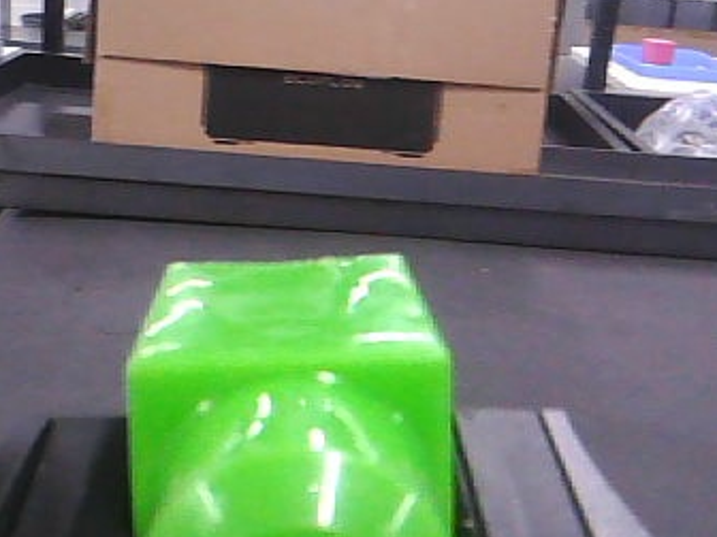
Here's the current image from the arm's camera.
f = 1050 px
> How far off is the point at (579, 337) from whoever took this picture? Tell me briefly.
The depth of the point at (579, 337) is 89.1 cm.
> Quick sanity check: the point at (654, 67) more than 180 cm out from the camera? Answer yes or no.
yes
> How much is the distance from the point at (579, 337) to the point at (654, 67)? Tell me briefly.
The point at (579, 337) and the point at (654, 67) are 164.3 cm apart.
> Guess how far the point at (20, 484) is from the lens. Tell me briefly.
From where the picture was taken, the point at (20, 484) is about 9.5 cm away.
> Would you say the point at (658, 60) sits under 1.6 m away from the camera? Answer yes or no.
no
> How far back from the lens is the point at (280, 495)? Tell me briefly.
In this image, the depth of the point at (280, 495) is roughly 8.5 cm.
